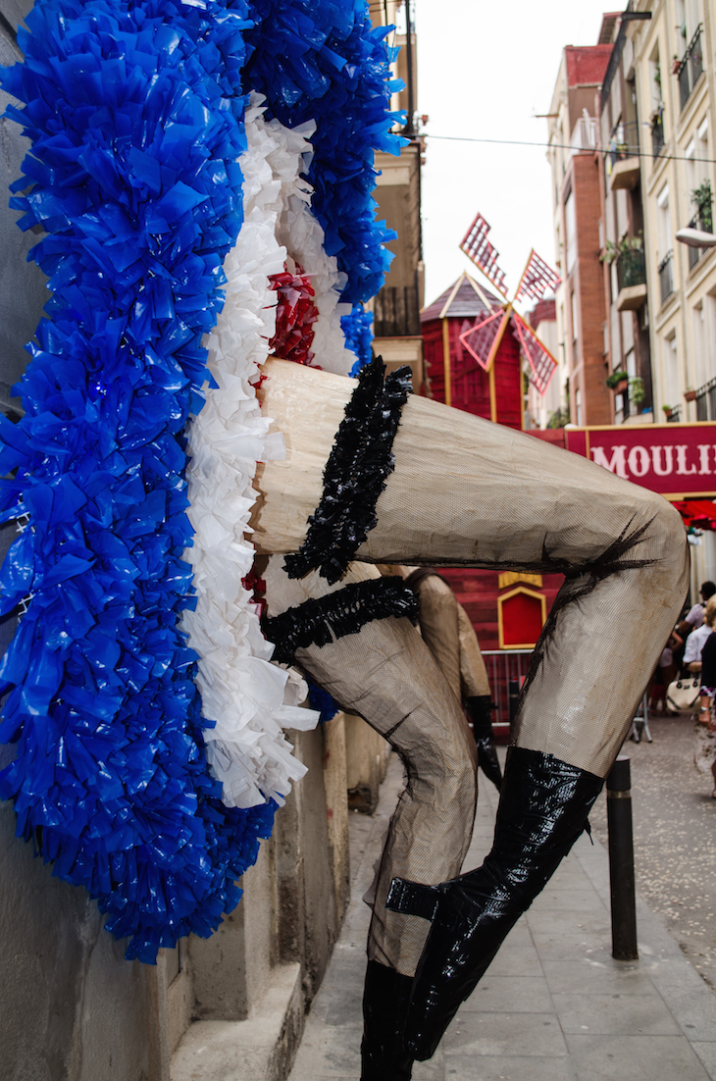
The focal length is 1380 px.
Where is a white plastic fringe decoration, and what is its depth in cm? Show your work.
Pixel: (231, 495)
Edge pixels: (237, 803), (253, 95)
Size in the image = √((253 - 237)² + (803 - 95)²) = 708 px
Actual size ≈ 175.1 cm
Distance = focal length · actual size / size in the image = 1380 · 175.1 / 708 = 341.3 cm
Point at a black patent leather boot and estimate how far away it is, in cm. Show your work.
Pixel: (491, 888)
Edge pixels: (404, 1043), (567, 764)
Size in the image = √((567 - 404)² + (1043 - 764)²) = 323 px
Actual size ≈ 83.0 cm
Distance = focal length · actual size / size in the image = 1380 · 83.0 / 323 = 354.6 cm
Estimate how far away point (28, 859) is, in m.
3.388
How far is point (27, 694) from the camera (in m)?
3.129
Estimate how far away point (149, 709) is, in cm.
327.0
